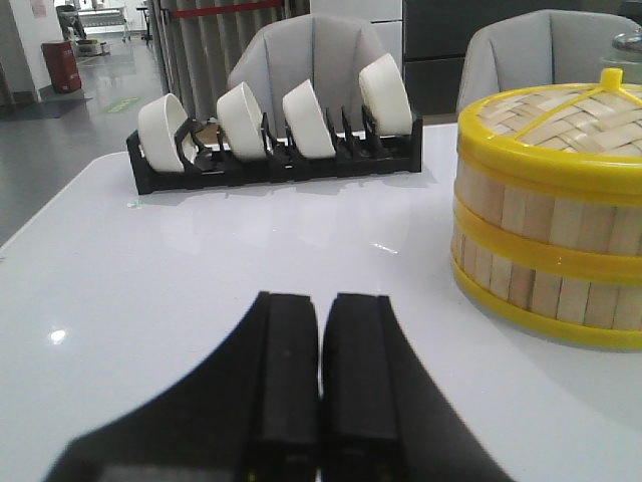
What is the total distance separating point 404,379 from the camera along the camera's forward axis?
0.280ft

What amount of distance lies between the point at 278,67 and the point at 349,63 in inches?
8.66

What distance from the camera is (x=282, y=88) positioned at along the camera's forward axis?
1.527 metres

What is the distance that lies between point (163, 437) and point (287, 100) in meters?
0.647

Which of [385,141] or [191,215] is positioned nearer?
[191,215]

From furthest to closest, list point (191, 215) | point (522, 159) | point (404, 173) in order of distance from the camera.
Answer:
point (404, 173)
point (191, 215)
point (522, 159)

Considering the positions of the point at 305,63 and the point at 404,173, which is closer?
the point at 404,173

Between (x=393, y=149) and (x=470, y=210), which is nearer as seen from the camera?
(x=470, y=210)

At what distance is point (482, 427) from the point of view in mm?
304

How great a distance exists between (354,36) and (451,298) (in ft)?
3.945

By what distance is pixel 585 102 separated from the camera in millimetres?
363

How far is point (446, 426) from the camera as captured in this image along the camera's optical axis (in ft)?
0.247

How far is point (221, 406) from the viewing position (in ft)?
0.241

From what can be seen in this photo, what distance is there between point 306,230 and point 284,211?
0.209 feet

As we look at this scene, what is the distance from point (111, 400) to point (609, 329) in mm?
352

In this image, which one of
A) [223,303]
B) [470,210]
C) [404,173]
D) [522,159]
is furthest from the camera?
[404,173]

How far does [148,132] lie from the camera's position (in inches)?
26.24

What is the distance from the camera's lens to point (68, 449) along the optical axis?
0.061 meters

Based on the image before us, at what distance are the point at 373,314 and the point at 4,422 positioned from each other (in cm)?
34.0

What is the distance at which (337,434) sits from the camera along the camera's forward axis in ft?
0.239

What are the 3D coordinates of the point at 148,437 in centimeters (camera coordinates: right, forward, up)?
(-2.3, 6.5, -2.9)

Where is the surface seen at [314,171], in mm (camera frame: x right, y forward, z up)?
(-10, 694, 67)

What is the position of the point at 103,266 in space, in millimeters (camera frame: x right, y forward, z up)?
(-228, 518, -50)
